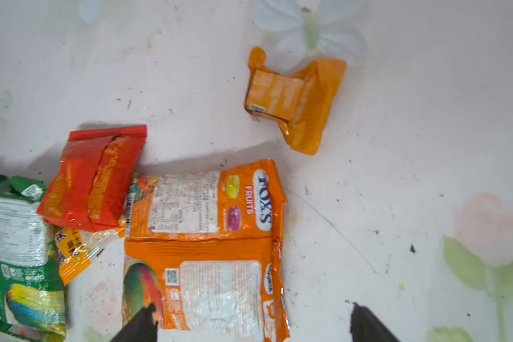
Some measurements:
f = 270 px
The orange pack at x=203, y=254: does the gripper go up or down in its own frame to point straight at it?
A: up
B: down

B

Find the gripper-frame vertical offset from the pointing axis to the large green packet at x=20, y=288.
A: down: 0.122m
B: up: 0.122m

A

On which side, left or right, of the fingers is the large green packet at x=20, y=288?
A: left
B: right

A

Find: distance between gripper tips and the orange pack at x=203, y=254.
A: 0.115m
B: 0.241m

A

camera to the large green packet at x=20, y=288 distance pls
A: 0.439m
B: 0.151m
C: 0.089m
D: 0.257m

D

